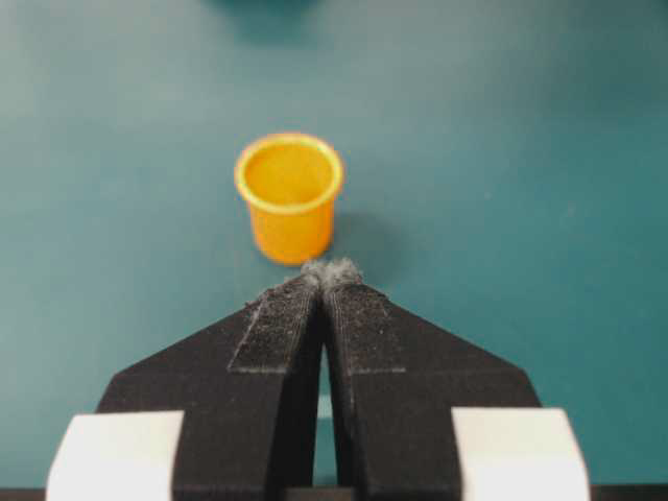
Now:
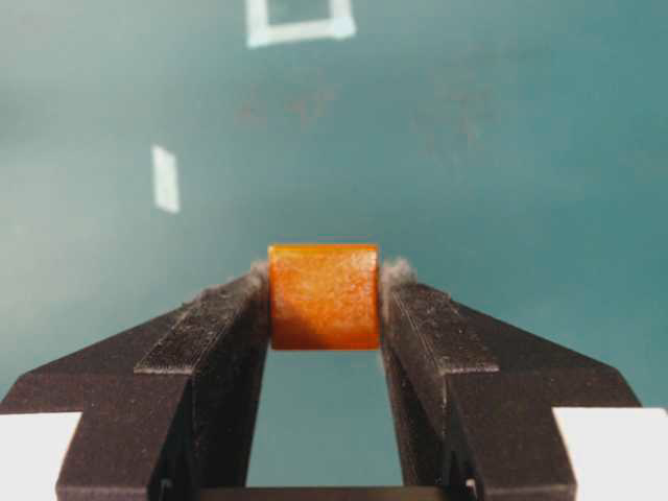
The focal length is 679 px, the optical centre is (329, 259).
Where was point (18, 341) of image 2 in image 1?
out of view
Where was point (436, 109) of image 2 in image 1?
out of view
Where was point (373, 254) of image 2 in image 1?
moved
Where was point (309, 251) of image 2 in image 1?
moved
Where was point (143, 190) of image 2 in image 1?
out of view
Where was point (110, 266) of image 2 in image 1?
out of view
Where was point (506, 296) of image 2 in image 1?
out of view
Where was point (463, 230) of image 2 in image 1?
out of view
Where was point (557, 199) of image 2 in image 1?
out of view
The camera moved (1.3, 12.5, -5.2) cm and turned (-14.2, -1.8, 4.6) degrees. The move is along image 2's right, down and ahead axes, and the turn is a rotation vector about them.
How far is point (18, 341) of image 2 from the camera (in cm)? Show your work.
Same point in image 1: out of view, so can't triangulate
Depth by eye ≈ 35.7 cm
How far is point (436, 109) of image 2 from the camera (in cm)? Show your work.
Same point in image 1: out of view, so can't triangulate
Depth by eye ≈ 39.5 cm
